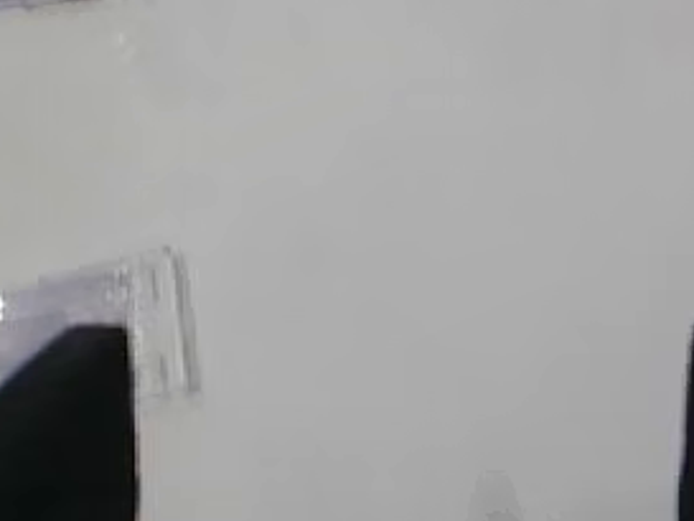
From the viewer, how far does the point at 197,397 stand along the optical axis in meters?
0.324

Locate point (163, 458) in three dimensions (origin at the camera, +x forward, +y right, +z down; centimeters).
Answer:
(31.8, -4.5, 4.9)

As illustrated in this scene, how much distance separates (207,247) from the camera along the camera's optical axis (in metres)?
0.340

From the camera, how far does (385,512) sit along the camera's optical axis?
310 mm

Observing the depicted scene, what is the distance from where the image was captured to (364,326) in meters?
0.329

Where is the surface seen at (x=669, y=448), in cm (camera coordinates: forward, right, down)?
(31.3, 8.1, 4.7)

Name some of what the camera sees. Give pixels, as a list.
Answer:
- rack (138, 316)

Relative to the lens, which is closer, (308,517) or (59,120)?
(308,517)

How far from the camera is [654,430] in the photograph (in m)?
0.315

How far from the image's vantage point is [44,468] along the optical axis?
0.098 metres

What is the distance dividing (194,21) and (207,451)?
12.9cm

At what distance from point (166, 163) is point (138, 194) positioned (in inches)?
0.46

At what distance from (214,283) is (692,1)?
0.537 ft

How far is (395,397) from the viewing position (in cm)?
32.1

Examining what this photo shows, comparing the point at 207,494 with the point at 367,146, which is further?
the point at 367,146

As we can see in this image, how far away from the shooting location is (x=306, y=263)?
0.337 meters

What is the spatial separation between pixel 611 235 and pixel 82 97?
0.510 ft
